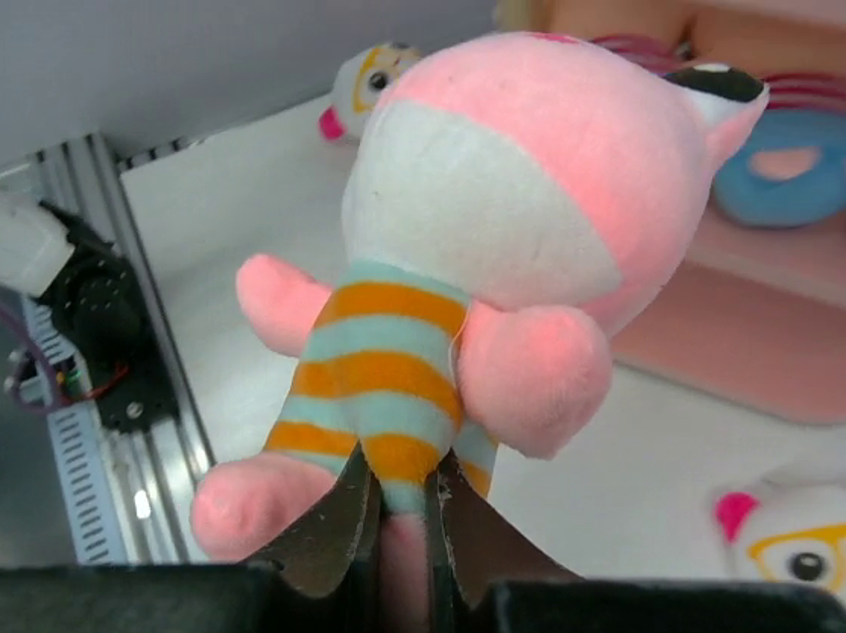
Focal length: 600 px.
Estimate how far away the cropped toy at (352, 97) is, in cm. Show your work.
Physical span ≈ 12.8 cm
Edge pixels: (323, 137), (395, 43)
Span in pixels = √((395 - 323)² + (137 - 43)²) = 118 px
Distance = focal length · physical span / span in pixels = 600 · 12.8 / 118 = 65.1 cm
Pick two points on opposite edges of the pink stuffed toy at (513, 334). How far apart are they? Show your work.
Physical span ≈ 7.2 cm
Edge pixels: (345, 240), (608, 388)
Span in pixels = √((608 - 345)² + (388 - 240)²) = 302 px
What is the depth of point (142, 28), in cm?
65.0
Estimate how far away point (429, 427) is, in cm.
12.4
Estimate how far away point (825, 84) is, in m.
0.334
